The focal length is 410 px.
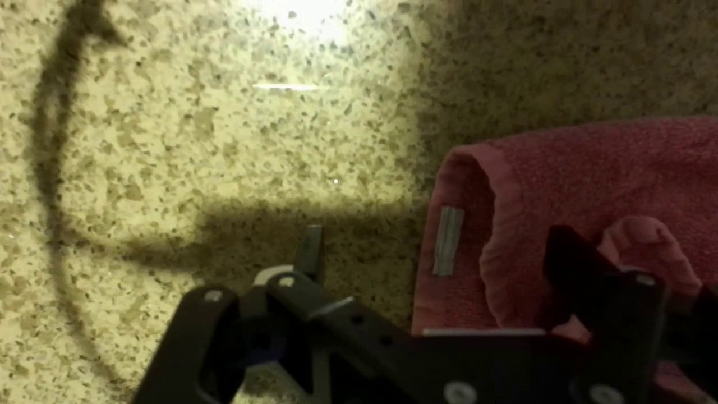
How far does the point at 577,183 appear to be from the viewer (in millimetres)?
156

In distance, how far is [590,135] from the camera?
15.6 cm

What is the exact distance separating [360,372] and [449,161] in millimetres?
98

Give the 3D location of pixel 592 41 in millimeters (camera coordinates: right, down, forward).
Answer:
(93, -65, 166)

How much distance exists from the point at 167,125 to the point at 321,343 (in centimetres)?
10.5

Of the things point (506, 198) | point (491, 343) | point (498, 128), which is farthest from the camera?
point (498, 128)

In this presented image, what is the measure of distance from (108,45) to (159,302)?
97 millimetres

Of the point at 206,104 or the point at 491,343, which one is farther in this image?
the point at 206,104

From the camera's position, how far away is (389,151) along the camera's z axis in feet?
0.537

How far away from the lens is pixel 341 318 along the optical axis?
9.1 centimetres

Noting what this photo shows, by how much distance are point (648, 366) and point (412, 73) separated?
0.396ft

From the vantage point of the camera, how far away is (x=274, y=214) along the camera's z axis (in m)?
0.162

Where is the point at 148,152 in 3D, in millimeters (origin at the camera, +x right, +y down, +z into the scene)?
(-79, -18, 152)

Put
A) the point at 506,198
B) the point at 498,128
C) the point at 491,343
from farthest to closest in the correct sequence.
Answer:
the point at 498,128
the point at 506,198
the point at 491,343

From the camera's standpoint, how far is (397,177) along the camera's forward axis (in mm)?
166

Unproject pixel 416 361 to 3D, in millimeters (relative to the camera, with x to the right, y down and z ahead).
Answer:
(10, 30, 77)

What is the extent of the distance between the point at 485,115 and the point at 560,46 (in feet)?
0.133

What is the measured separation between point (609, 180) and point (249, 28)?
0.148 metres

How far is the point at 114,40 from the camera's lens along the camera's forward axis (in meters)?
0.146

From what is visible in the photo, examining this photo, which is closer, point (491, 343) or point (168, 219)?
point (491, 343)

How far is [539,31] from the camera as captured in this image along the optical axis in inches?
6.41

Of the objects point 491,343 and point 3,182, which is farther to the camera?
point 3,182

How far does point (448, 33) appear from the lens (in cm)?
15.9
